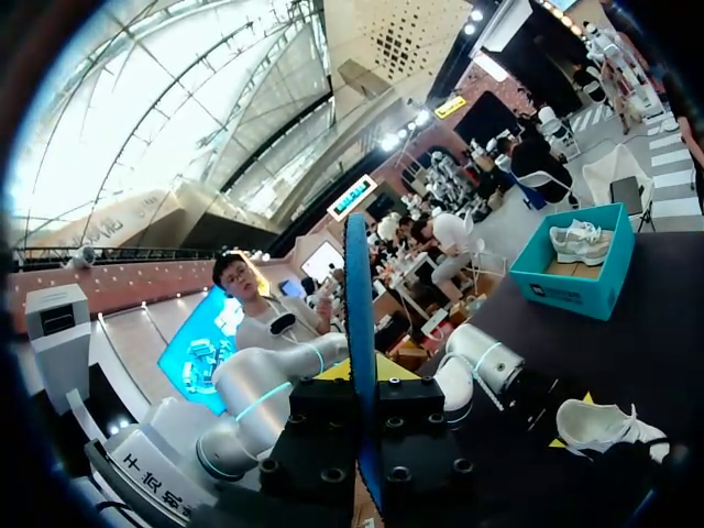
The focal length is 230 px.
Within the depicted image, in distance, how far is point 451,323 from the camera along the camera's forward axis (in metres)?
2.014

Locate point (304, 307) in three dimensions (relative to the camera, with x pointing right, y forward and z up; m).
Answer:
(-0.341, 1.188, -0.195)

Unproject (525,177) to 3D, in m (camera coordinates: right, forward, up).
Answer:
(1.368, 1.562, 0.812)

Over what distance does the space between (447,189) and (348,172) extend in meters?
3.993

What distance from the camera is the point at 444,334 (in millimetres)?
1897

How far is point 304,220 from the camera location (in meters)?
7.800

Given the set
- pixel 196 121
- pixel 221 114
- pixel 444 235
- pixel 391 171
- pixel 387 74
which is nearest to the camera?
pixel 444 235

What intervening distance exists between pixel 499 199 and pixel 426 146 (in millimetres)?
3206

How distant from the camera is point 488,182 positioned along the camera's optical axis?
4422 millimetres

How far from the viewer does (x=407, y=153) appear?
6.522 meters

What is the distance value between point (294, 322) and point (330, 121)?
6872mm

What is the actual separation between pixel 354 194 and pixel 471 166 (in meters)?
3.973

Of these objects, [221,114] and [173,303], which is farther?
[221,114]

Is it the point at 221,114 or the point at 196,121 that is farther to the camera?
the point at 221,114

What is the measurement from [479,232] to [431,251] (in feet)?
5.614

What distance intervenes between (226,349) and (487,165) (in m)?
5.727

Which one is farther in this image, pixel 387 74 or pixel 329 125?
pixel 329 125

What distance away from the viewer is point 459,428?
494 mm

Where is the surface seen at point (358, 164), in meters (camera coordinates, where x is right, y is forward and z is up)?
(-0.350, 7.340, 3.634)

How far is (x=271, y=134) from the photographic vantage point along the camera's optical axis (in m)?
4.813

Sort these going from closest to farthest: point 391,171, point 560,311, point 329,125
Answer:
1. point 560,311
2. point 329,125
3. point 391,171

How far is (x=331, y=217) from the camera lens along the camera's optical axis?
25.420 feet

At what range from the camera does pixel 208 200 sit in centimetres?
443.5
